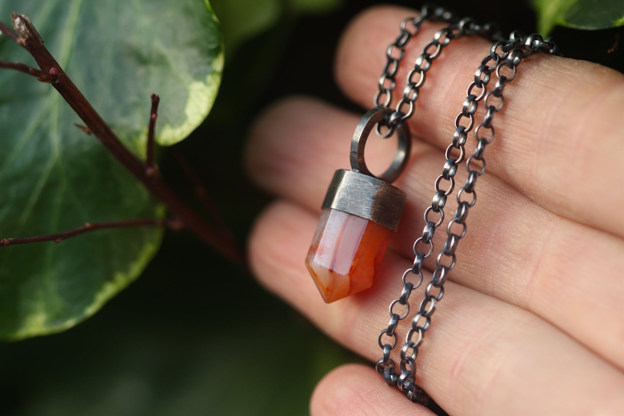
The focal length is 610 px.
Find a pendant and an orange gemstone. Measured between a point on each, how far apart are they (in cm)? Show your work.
Pendant: pixel (358, 217), depth ≈ 10.3 cm
Orange gemstone: pixel (345, 253), depth ≈ 10.3 cm
Difference across the image ≈ 0.6 cm
Depth difference = 10.3 − 10.3 = 0.0 cm
Straight-line distance = √(difference across the image² + depth difference²) = √(0.6² + 0.0²) = 0.6 cm
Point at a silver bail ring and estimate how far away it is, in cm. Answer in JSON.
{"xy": [364, 137], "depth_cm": 10.6}
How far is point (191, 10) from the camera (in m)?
0.105
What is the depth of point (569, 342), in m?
0.091
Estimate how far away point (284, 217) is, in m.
0.134
